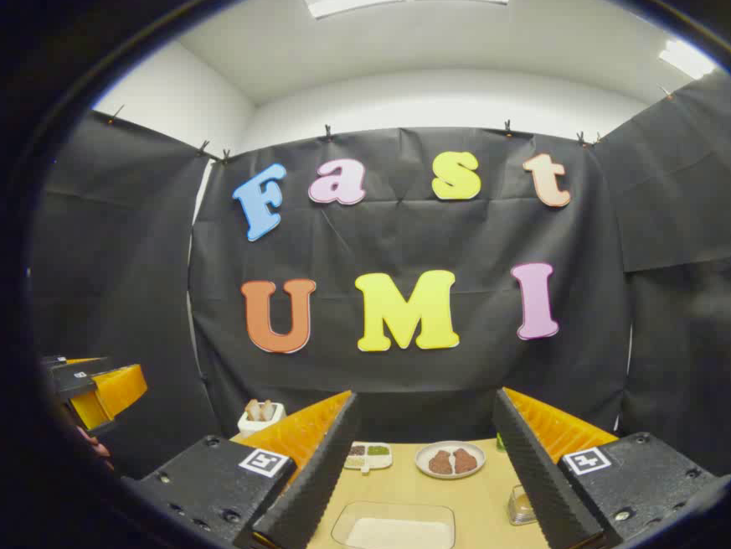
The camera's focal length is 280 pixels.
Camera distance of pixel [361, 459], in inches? 25.2
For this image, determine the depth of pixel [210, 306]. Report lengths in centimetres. 97.3
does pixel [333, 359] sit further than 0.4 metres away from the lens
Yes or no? Yes
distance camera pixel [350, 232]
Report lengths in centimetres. 101.5
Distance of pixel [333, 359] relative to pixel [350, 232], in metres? 0.533
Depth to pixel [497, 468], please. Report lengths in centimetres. 48.4
